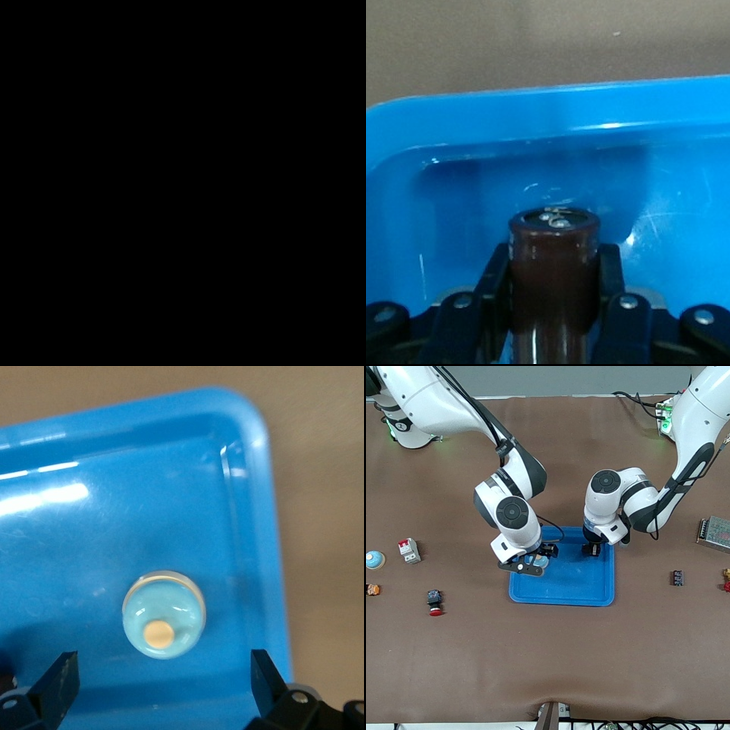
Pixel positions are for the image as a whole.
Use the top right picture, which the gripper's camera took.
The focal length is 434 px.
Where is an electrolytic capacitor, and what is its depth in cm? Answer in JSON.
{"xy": [554, 279], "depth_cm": 12.3}
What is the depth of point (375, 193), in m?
0.129
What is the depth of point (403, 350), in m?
0.106
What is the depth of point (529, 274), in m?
0.124
